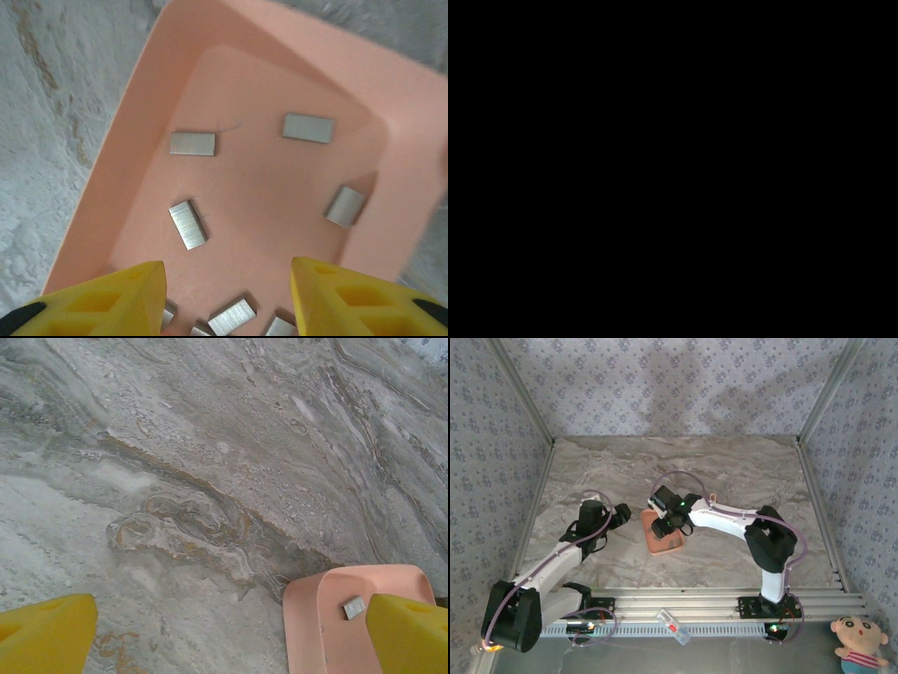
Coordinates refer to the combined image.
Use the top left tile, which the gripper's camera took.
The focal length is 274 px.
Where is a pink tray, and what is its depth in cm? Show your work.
Pixel: (105, 175)
Endpoints: (111, 128), (412, 250)
Apparent size = sqrt((412 - 111)**2 + (250 - 128)**2) = 325 px
True size ~ 13.6 cm
Distance from the camera = focal length * true size / apparent size = 274 * 13.6 / 325 = 11.5 cm
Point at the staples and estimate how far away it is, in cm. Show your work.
Pixel: (188, 224)
Endpoints: (178, 204), (198, 245)
Apparent size = sqrt((198 - 178)**2 + (245 - 204)**2) = 46 px
True size ~ 2.5 cm
Distance from the camera = focal length * true size / apparent size = 274 * 2.5 / 46 = 14.9 cm
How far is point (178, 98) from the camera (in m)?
0.155
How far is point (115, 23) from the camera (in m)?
0.161
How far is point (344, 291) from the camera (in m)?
0.071
